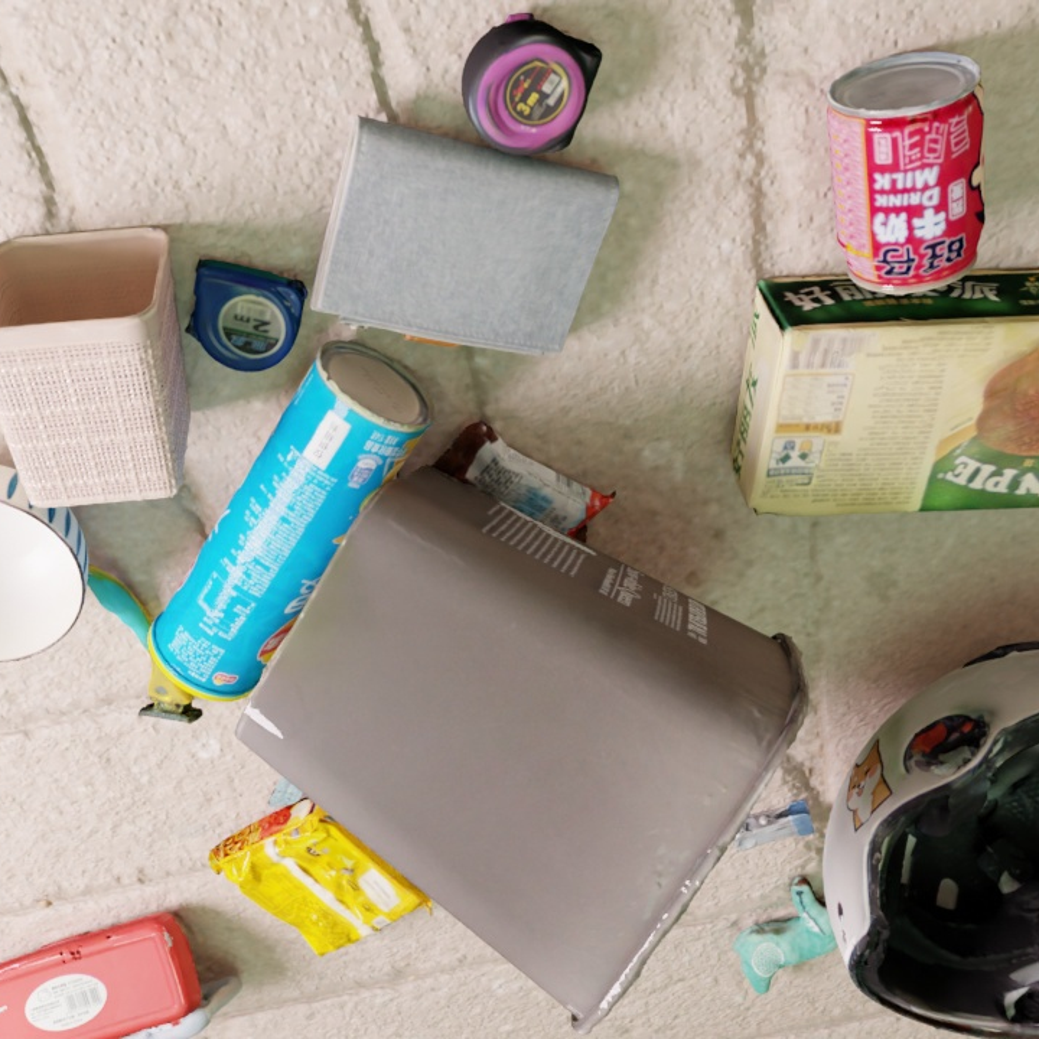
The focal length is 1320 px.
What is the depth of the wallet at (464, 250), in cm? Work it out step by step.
Edges: (329, 215), (589, 277)
True size parallel to the image plane: about 13.1 cm
Apparent size = sqrt((589 - 329)^2 + (277 - 215)^2) = 267 px
Depth = focal length * true size / apparent size = 1320 * 13.1 / 267 = 64.8 cm
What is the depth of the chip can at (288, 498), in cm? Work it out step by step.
Edges: (392, 359), (185, 693)
True size parallel to the image plane: about 21.5 cm
Apparent size = sqrt((392 - 185)^2 + (693 - 359)^2) = 393 px
Depth = focal length * true size / apparent size = 1320 * 21.5 / 393 = 72.2 cm
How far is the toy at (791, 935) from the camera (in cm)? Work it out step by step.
Edges: (740, 960), (825, 907)
True size parallel to the image plane: about 7.5 cm
Apparent size = sqrt((825 - 740)^2 + (960 - 907)^2) = 100 px
Depth = focal length * true size / apparent size = 1320 * 7.5 / 100 = 99.0 cm
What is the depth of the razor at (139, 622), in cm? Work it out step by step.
Edges: (91, 566), (177, 721)
True size parallel to the image plane: about 10.6 cm
Apparent size = sqrt((177 - 91)^2 + (721 - 566)^2) = 177 px
Depth = focal length * true size / apparent size = 1320 * 10.6 / 177 = 79.1 cm
